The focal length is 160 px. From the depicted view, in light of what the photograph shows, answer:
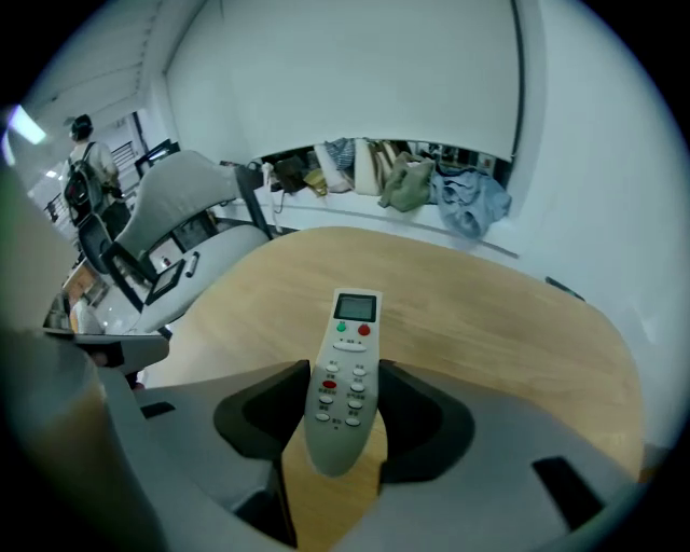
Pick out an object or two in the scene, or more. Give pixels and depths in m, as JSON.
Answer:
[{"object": "remote", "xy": [350, 325], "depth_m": 0.112}]

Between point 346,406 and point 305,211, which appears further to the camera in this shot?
point 305,211

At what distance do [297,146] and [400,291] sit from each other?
1189mm

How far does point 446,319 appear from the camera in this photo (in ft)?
0.621

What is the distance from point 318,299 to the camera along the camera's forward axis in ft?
0.769

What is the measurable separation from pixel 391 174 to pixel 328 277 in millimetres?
589

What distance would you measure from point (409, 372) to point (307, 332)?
146 mm

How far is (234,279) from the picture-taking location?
0.285 metres

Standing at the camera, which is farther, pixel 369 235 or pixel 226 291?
pixel 369 235

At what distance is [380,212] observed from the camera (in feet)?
2.439

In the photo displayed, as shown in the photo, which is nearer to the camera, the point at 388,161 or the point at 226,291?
the point at 226,291

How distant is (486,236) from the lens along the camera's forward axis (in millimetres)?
541

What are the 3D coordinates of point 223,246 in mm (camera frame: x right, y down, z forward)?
(-359, -98, 413)

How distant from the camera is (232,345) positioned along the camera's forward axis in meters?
0.190

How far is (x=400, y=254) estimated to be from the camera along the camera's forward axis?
0.941 ft

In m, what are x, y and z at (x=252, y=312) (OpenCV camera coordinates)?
(-0.141, 0.050, 0.227)

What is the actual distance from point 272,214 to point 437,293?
123.3cm

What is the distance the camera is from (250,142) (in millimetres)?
1011
